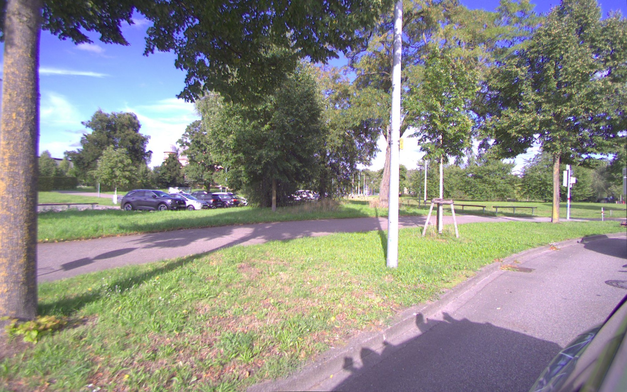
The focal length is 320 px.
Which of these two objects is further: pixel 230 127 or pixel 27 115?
pixel 230 127

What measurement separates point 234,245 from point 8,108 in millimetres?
4984

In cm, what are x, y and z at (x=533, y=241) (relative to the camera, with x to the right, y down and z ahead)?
(628, 134, 909)

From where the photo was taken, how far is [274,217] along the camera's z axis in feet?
46.4

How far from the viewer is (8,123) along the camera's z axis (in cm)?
317

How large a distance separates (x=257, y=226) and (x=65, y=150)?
6978 cm

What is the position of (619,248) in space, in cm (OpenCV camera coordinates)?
(892, 156, 931)

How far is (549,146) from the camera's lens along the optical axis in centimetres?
1455

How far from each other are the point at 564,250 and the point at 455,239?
278 centimetres

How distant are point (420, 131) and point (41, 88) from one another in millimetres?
9188

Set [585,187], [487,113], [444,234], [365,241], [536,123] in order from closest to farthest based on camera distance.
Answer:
[365,241], [444,234], [536,123], [487,113], [585,187]

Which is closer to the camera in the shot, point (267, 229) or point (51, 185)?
point (267, 229)

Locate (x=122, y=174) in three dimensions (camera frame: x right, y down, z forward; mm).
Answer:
(-20307, -1885, 35342)

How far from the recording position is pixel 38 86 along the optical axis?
3.34 metres

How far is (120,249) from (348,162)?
77.2 feet

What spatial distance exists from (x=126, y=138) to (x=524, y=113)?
68941 millimetres

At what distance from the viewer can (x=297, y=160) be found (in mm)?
16018

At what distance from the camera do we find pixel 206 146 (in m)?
17.2

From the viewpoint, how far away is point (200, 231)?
10395 millimetres

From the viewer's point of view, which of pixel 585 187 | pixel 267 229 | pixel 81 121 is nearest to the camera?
pixel 267 229

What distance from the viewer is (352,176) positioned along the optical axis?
94.4 ft

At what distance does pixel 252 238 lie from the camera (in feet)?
30.9

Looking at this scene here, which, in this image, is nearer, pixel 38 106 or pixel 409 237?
pixel 38 106
